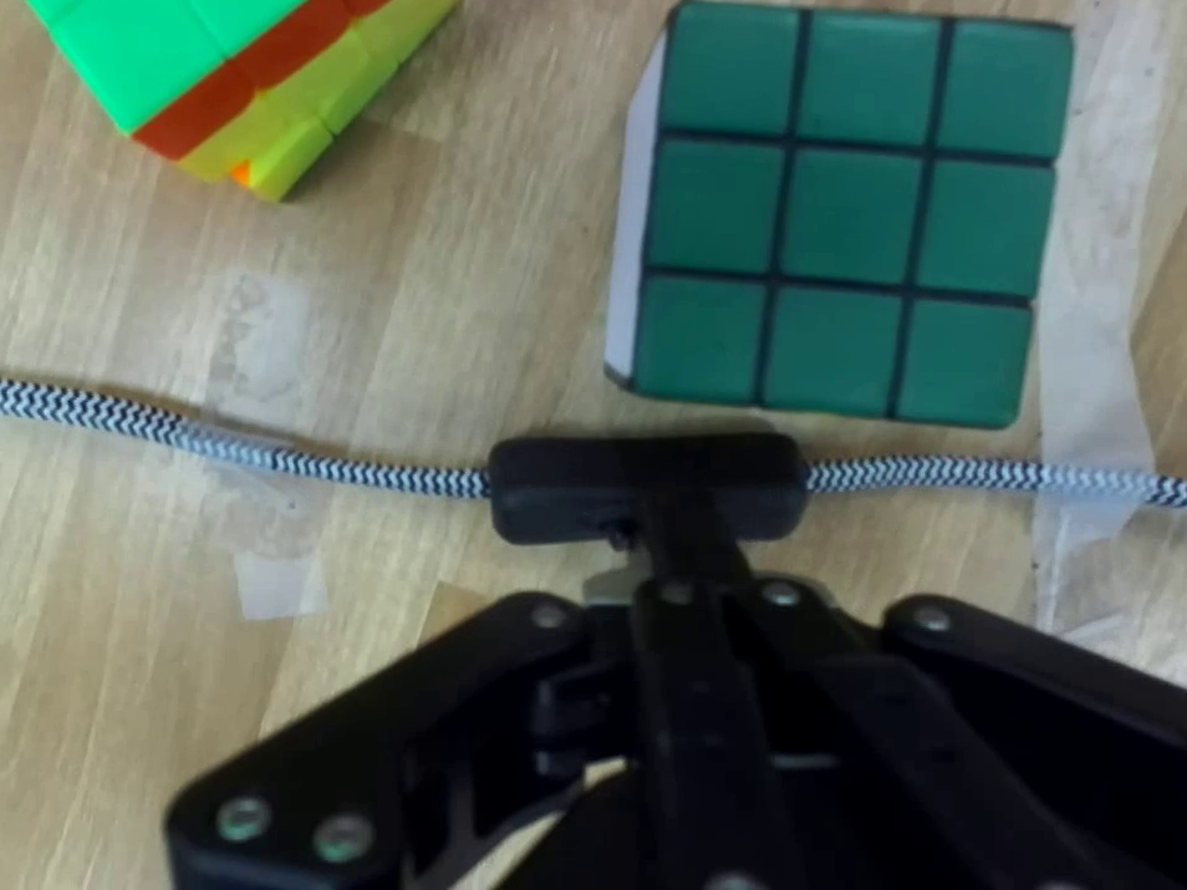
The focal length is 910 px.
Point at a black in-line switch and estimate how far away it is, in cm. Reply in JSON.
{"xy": [559, 492], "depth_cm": 16.7}
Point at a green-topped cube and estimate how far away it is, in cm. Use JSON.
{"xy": [852, 217], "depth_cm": 12.4}
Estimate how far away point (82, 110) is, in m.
0.18
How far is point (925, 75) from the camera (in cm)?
12.2
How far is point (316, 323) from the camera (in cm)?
18.4
